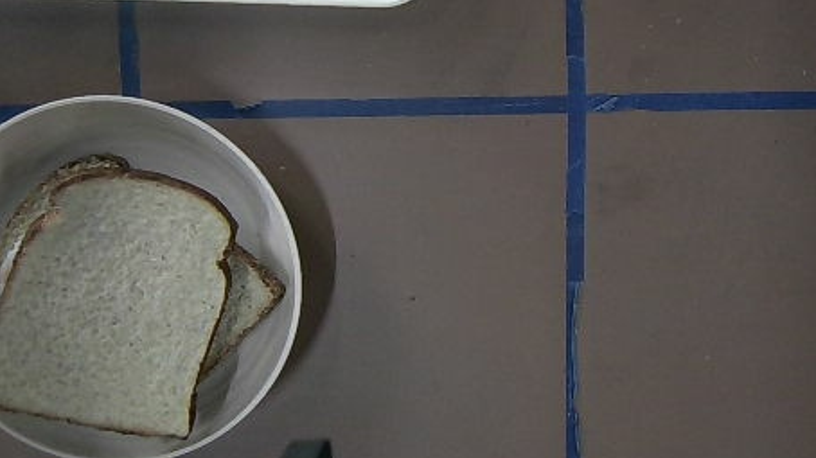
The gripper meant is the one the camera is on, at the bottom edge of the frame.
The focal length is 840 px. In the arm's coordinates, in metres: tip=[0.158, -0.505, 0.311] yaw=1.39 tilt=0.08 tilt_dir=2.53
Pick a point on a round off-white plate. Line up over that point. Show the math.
Round off-white plate: at (159, 137)
Going straight down, the gripper lands at: (524, 236)
Error right in the image ≈ -0.196 m
Error up in the image ≈ 0.062 m
Image right, in the arm's axes = (cos(yaw), sin(yaw)) = (cos(1.39), sin(1.39)) = (0.180, 0.984)
Image up, in the arm's axes = (-sin(yaw), cos(yaw)) = (-0.984, 0.180)
Move = error right · image right + error up · image up = -0.196 · (0.180, 0.984) + 0.062 · (-0.984, 0.180) = (-0.096, -0.182) m
Target = tip + move = (0.158, -0.505) + (-0.096, -0.182) = (0.062, -0.687) m
Length of the move = √((-0.096)² + (-0.182)²) = 0.206 m
Already lined up (within 0.02 m)? 0.206 ≥ 0.02, so no
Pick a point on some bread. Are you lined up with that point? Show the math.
Bread: at (114, 293)
Going straight down, the gripper lands at: (524, 236)
Error right in the image ≈ -0.210 m
Error up in the image ≈ -0.017 m
Image right, in the arm's axes = (cos(yaw), sin(yaw)) = (cos(1.39), sin(1.39)) = (0.180, 0.984)
Image up, in the arm's axes = (-sin(yaw), cos(yaw)) = (-0.984, 0.180)
Move = error right · image right + error up · image up = -0.210 · (0.180, 0.984) + (-0.017) · (-0.984, 0.180) = (-0.021, -0.210) m
Target = tip + move = (0.158, -0.505) + (-0.021, -0.210) = (0.137, -0.715) m
Length of the move = √((-0.021)² + (-0.210)²) = 0.211 m
Lined up (within 0.02 m)? 0.211 ≥ 0.02, so no
